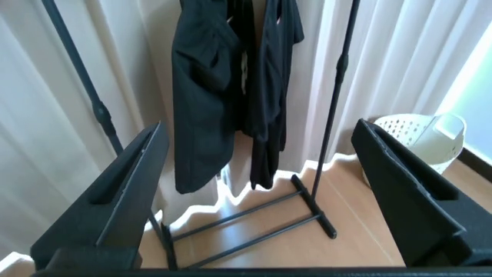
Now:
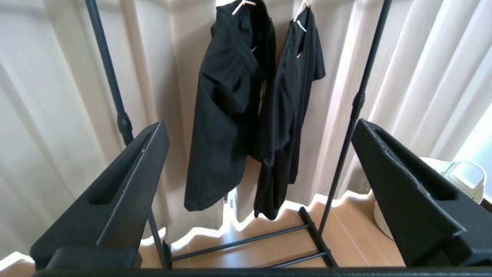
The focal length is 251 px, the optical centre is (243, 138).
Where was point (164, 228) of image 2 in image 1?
[160, 211]
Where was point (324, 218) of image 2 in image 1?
[315, 183]
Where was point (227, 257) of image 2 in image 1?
[226, 230]
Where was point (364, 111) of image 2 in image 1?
[348, 73]
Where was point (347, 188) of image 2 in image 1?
[335, 151]
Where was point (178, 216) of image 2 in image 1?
[173, 198]
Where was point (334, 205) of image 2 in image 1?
[324, 169]
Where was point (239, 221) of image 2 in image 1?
[234, 195]
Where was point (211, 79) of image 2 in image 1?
[185, 56]
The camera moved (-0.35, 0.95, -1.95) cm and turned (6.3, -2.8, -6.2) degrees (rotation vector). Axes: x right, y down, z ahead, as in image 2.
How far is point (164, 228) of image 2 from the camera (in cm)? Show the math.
Same point in image 1: (160, 211)
Lens distortion: small
Without the rotation = (160, 211) rotated by (-6.3, 2.8, 6.2) degrees = (162, 231)
Shift in y = 231 - 228 = 3 px, too small to triangulate
Depth: about 129.8 cm
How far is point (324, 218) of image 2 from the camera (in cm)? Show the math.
Same point in image 1: (315, 183)
Lens distortion: small
Without the rotation = (315, 183) rotated by (-6.3, 2.8, 6.2) degrees = (324, 222)
Shift in y = 222 - 218 = 4 px, too small to triangulate
Depth: about 120.7 cm
